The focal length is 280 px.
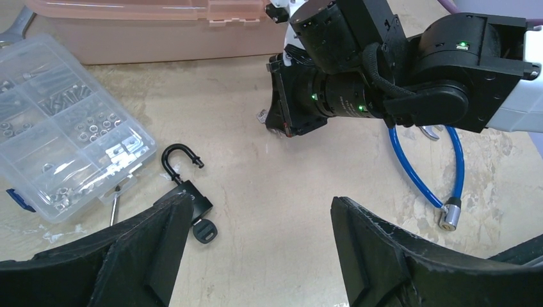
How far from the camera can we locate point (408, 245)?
80 mm

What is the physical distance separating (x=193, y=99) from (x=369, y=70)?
28.0 centimetres

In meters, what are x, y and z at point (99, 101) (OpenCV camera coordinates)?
(-0.215, -0.066, 0.333)

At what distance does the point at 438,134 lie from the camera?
54.4cm

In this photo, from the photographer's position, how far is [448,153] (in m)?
0.535

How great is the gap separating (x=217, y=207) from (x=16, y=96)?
25.9cm

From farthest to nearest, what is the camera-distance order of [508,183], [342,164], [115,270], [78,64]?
[508,183], [342,164], [78,64], [115,270]

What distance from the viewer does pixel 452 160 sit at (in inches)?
20.94

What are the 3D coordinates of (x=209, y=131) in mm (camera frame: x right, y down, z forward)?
(-98, -36, 402)

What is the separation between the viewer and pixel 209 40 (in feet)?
1.274

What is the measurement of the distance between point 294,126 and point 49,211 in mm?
274

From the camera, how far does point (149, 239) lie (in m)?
0.098

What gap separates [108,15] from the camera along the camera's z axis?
0.295 meters

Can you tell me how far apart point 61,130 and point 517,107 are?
427 mm

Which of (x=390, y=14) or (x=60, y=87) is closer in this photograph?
(x=390, y=14)

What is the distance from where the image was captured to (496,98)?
0.611ft

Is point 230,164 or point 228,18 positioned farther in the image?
point 230,164

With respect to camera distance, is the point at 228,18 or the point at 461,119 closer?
the point at 461,119

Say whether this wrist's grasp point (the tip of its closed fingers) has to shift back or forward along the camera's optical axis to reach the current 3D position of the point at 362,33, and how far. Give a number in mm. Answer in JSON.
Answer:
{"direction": "forward", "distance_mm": 58}

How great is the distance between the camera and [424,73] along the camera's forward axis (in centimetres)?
19.7

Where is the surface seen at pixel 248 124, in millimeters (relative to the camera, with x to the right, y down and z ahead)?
(-43, -48, 426)

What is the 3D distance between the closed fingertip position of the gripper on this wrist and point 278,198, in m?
0.254

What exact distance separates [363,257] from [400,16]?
705mm

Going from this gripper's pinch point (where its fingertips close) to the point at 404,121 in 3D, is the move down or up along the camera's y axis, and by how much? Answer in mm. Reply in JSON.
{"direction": "up", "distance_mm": 51}

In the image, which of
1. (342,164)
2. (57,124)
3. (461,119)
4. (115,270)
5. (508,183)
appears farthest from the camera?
(508,183)

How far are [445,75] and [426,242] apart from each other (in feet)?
0.501

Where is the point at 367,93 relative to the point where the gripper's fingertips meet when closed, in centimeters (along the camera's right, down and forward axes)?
(8.7, -7.8, 8.8)
